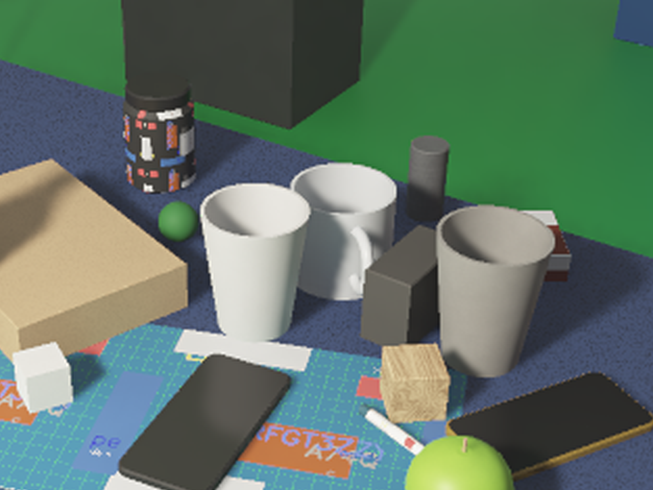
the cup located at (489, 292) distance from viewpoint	0.894 meters
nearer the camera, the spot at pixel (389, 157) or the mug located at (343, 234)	the mug located at (343, 234)
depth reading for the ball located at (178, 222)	1.076 meters
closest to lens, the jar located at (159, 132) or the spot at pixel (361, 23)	the jar located at (159, 132)
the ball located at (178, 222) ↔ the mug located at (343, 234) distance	0.164 meters
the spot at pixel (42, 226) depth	1.030 meters
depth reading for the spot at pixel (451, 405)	0.917 meters
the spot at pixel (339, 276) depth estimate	1.018 meters
